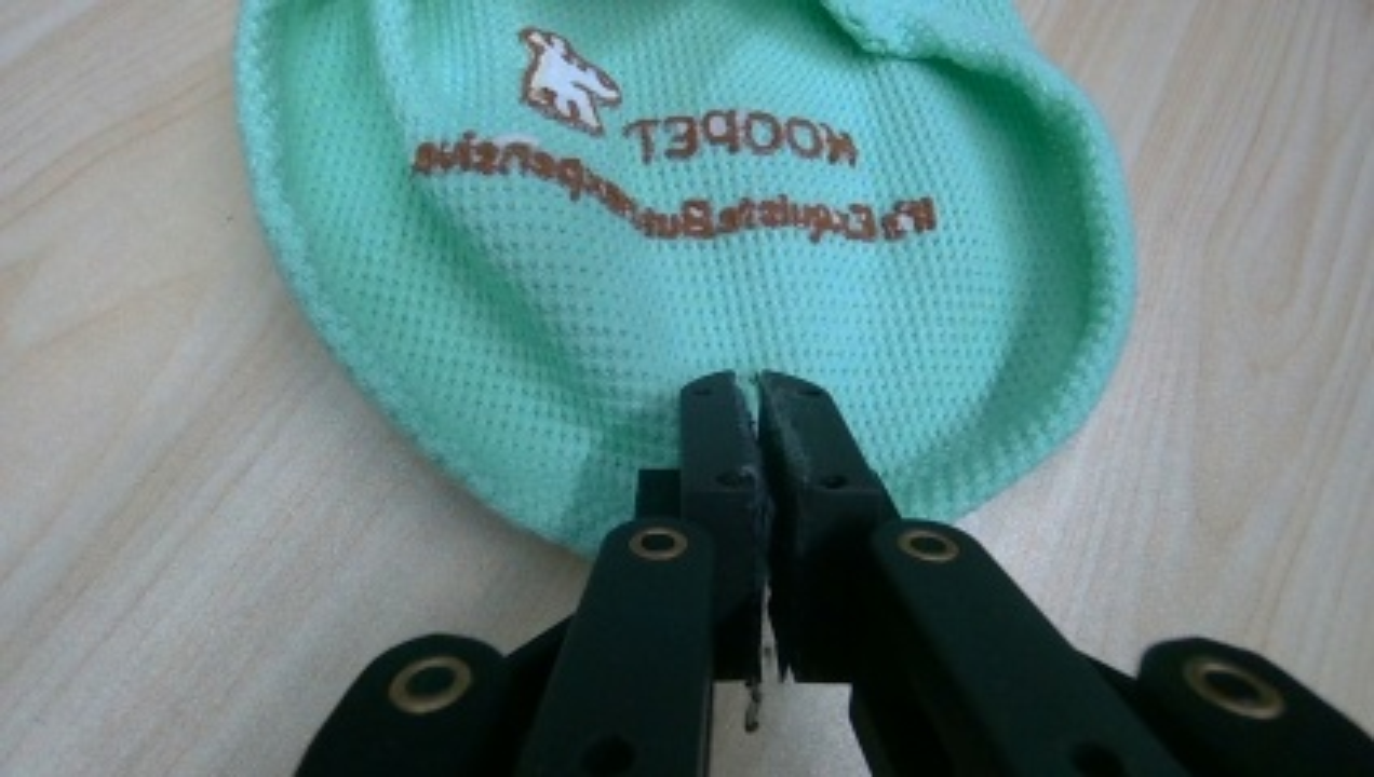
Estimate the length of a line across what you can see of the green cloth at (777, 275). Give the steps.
True span ≈ 12.7 cm
Opposite edges: (286, 275), (1132, 275)
Span in pixels = 1132 − 286 = 846 px
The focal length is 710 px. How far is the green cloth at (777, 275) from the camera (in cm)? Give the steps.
Distance from the camera = focal length × true span / span in pixels = 710 × 12.7 / 846 = 10.7 cm
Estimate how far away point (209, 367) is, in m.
0.11
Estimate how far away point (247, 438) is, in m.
0.11
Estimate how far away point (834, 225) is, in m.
0.11
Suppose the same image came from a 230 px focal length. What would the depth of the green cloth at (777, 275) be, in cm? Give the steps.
Distance from the camera = focal length × true span / span in pixels = 230 × 12.7 / 846 = 3.5 cm
